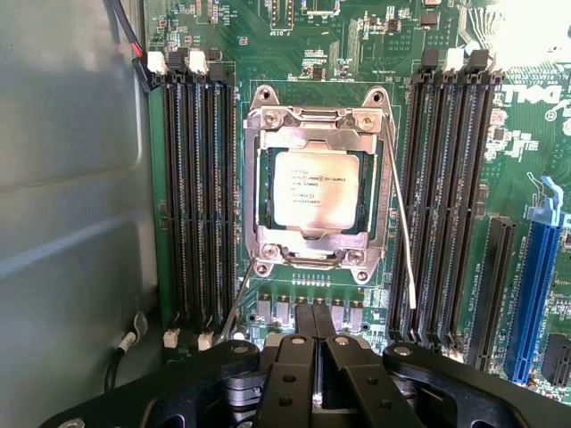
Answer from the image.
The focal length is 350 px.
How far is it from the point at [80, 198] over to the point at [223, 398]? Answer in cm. The estimated distance from the point at [223, 398] to the point at [80, 198] is 10 centimetres.
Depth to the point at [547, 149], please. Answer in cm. The point at [547, 149] has a depth from the camera of 17 centimetres.
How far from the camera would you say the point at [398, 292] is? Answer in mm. The point at [398, 292] appears at a camera distance of 193 millimetres.
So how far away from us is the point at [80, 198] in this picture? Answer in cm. Along the camera's viewing axis, the point at [80, 198] is 14 centimetres out.
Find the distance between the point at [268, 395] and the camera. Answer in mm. From the viewpoint of this photo, the point at [268, 395] is 76 millimetres away.
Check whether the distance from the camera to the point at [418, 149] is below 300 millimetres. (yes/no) Yes.
